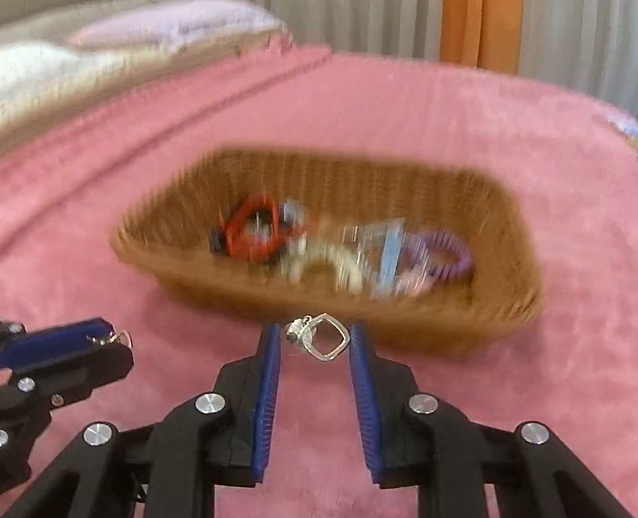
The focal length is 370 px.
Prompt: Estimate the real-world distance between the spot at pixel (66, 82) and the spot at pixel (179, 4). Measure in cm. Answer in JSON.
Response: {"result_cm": 61.7}

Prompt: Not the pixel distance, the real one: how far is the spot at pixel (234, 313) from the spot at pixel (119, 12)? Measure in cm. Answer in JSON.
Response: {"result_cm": 149.4}

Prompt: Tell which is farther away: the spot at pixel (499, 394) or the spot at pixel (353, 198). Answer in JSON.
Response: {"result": "spot at pixel (353, 198)"}

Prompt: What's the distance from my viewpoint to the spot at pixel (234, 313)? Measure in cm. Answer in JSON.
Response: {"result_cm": 26.3}

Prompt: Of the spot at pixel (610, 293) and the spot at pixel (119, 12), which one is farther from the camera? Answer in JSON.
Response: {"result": "spot at pixel (119, 12)"}

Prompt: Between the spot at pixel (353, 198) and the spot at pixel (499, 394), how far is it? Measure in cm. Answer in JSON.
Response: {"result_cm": 21.4}

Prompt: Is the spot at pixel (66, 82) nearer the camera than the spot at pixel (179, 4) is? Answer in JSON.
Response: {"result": true}

